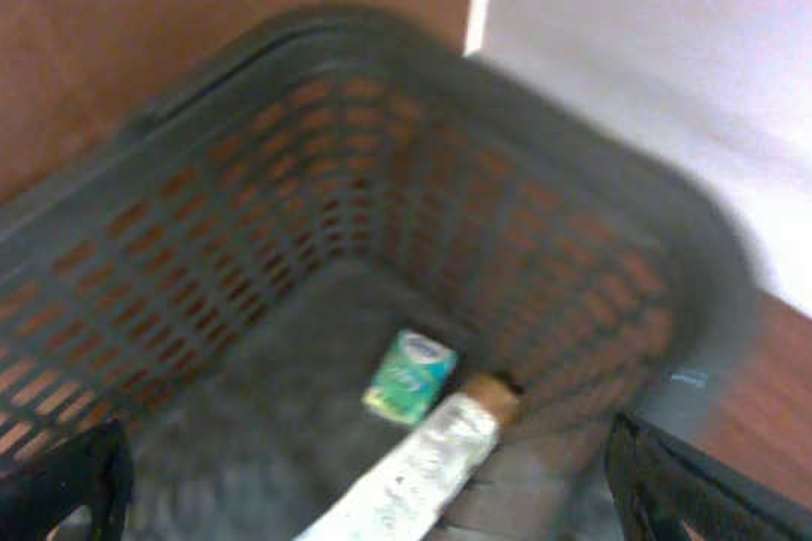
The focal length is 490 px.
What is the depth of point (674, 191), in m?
0.233
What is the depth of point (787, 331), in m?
0.508
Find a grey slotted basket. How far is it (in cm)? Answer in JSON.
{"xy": [349, 196], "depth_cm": 41.5}
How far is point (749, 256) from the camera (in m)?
0.217
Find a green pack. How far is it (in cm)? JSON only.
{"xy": [417, 368], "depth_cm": 41.2}
